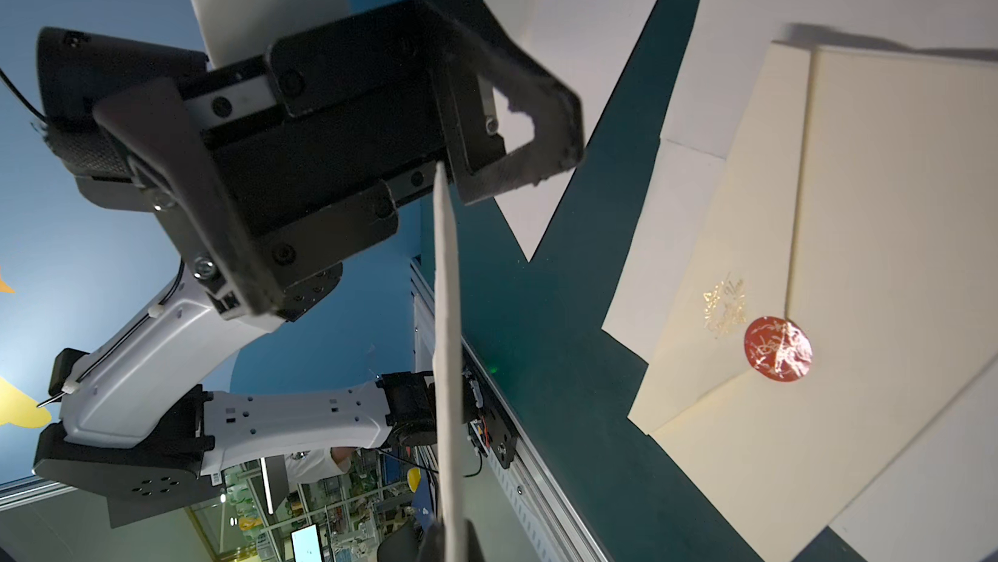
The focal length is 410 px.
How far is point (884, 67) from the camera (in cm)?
14.4
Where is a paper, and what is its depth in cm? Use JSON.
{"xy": [576, 22], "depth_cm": 27.8}
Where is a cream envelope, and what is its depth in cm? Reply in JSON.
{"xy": [863, 232], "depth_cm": 15.8}
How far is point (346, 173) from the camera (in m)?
0.137
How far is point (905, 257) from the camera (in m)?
0.149
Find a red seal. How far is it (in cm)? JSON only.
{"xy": [778, 351], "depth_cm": 19.6}
